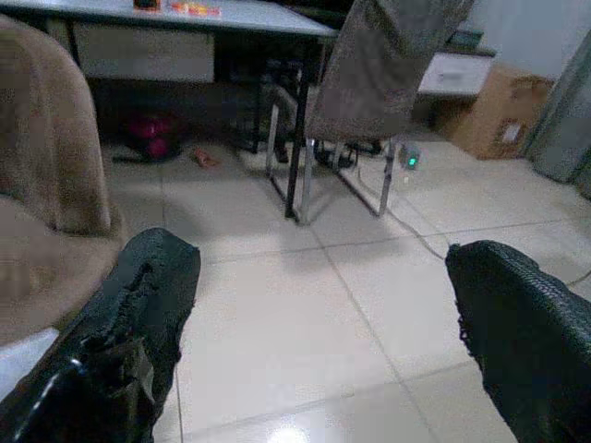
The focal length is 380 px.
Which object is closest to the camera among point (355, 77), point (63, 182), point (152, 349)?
point (152, 349)

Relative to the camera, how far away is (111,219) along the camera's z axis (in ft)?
2.62

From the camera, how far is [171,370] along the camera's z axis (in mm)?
78

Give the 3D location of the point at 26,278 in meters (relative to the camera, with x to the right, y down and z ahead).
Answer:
(-0.451, 0.100, 0.629)

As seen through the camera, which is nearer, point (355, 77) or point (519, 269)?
point (519, 269)

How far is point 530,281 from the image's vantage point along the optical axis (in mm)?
73

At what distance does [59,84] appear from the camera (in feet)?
2.28

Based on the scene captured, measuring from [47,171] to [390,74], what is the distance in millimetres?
926

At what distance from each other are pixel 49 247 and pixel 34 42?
40.3 cm

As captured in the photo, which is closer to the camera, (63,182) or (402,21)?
(63,182)

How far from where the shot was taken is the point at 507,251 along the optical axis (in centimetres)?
8.3

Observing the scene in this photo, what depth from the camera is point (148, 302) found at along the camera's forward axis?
6.8cm

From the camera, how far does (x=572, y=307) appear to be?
0.07m

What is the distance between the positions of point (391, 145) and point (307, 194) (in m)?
0.37

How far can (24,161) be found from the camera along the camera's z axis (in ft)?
2.28

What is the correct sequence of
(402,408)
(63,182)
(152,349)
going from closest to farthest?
(152,349), (63,182), (402,408)

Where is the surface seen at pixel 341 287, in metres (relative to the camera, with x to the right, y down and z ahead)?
(0.147, 0.225, 1.227)

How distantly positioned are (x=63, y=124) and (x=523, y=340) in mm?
778

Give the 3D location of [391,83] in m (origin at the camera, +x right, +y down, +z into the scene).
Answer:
(0.295, -0.415, 1.152)

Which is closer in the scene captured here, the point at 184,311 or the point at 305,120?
the point at 184,311

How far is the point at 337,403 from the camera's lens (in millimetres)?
912

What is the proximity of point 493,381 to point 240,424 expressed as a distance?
35.24 inches

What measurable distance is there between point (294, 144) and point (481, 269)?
1.26 m
